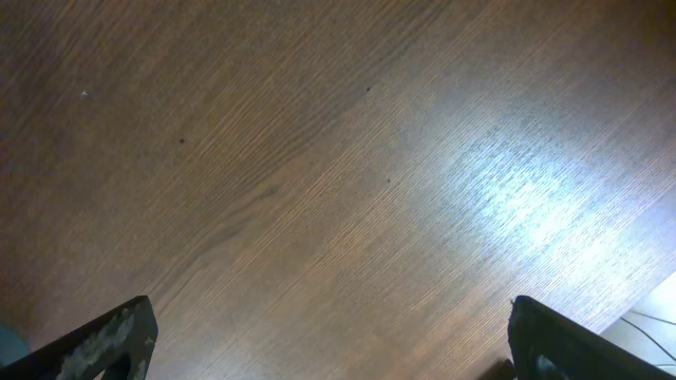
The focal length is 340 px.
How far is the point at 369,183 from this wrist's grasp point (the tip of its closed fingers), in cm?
21.6

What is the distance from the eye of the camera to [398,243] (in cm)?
32.5

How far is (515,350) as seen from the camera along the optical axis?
0.09 metres

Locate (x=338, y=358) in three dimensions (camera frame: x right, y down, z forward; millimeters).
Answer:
(4, 176, 354)

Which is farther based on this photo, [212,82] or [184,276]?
[184,276]

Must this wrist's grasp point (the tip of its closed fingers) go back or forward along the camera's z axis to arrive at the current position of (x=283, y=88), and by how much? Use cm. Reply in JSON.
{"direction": "forward", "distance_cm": 18.1}

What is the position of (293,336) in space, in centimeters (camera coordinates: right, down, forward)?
(-4.2, 14.7, 34.0)

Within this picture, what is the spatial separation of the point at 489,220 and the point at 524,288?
9.3cm

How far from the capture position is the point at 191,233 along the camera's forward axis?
300mm

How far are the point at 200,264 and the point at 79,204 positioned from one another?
4.31 inches

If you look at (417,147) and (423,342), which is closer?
(417,147)

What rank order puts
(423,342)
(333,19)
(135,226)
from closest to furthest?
(333,19) < (135,226) < (423,342)

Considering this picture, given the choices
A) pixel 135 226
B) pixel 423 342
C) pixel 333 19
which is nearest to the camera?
pixel 333 19

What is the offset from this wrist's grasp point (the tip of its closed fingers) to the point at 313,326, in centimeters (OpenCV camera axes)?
(-2.1, 10.2, 24.5)

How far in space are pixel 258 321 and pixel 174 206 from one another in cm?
13.6

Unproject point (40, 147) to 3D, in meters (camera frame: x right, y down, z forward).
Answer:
(-0.232, -0.033, 0.268)

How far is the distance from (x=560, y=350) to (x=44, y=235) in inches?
14.30

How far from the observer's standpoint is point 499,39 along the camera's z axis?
28.3 cm

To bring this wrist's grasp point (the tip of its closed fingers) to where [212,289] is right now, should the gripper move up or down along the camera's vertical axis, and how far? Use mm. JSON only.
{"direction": "down", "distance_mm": 59}

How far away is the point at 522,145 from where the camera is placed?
0.31 meters

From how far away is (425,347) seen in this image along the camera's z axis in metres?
0.36

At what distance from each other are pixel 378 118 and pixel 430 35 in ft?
0.26

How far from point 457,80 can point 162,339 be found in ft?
1.18

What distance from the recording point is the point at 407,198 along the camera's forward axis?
313mm

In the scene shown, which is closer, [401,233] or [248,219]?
[248,219]

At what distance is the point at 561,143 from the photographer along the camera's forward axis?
315mm

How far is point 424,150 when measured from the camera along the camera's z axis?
0.30 m
